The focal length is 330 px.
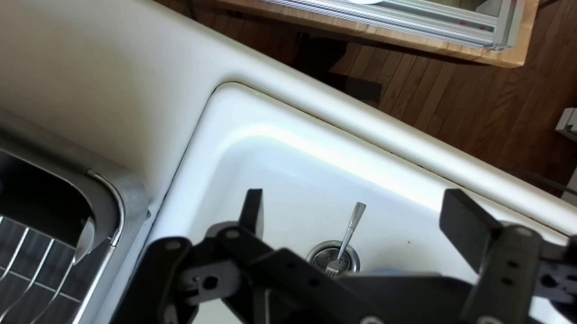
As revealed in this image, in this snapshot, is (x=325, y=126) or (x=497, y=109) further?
(x=497, y=109)

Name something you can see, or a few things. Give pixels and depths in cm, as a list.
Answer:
- round steel drain (322, 258): 66.9 cm
- silver metal fork (349, 231): 66.1 cm

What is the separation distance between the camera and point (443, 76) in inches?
56.31

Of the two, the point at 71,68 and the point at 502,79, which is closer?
the point at 71,68

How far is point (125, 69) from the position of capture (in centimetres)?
42.0

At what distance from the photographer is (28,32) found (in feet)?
1.33

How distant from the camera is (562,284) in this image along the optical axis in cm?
11.2

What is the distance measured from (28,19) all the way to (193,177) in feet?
0.91

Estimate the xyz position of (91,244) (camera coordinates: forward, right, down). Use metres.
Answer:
(0.270, -0.162, 0.065)

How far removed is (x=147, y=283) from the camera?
0.298 ft

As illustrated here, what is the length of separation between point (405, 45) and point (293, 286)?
1.799 ft

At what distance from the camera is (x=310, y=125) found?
427mm

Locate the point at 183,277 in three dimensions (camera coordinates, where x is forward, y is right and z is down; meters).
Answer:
(0.100, -0.032, 0.034)

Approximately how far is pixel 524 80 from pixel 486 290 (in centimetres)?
173.8

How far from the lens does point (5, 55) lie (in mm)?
407

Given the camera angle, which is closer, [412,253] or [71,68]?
[71,68]

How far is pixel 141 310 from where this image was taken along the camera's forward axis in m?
0.08

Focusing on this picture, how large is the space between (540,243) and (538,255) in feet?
0.05
